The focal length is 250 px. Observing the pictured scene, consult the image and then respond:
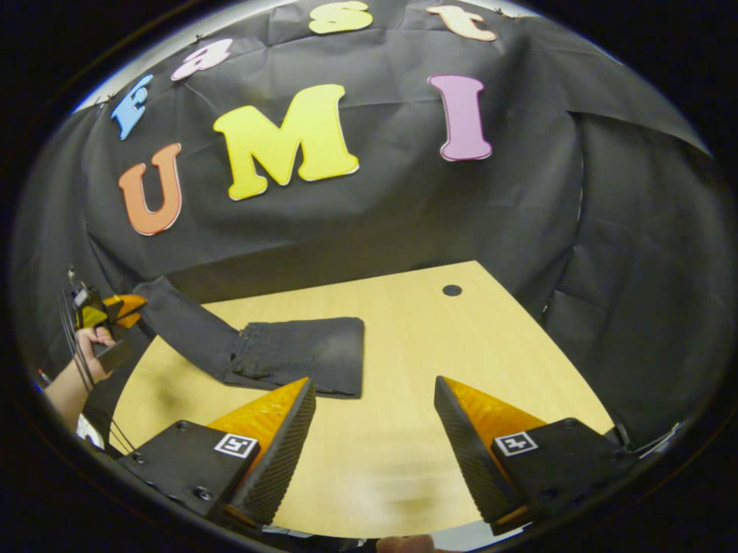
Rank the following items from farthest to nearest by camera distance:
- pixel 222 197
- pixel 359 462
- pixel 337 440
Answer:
pixel 222 197 → pixel 337 440 → pixel 359 462

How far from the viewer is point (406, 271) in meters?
0.768

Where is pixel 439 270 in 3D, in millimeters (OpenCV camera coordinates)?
(215, -21, 736)

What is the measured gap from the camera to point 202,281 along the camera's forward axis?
0.721 meters

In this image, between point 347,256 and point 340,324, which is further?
point 347,256

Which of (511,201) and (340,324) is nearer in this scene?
(340,324)

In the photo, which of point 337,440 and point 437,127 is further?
point 437,127

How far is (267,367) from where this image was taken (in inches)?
17.64

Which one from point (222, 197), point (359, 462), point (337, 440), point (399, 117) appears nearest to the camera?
point (359, 462)

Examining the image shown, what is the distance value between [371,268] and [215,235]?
499 mm

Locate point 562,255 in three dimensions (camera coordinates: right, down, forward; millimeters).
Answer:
(687, -92, 682)

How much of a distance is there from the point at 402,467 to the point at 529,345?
350mm

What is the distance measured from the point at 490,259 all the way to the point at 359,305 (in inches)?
17.97

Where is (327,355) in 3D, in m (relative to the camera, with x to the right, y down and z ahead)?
(-0.083, 0.181, 0.469)

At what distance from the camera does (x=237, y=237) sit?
64.8cm

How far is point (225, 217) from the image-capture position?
0.613 metres

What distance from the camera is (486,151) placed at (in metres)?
0.545

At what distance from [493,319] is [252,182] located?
0.720 meters

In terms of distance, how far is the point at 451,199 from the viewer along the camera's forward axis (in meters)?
0.631

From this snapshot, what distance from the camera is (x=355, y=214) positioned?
63.5cm

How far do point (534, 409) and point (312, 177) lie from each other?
73.3 centimetres

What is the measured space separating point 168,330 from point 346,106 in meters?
0.726

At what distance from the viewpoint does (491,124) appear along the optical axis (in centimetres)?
49.7
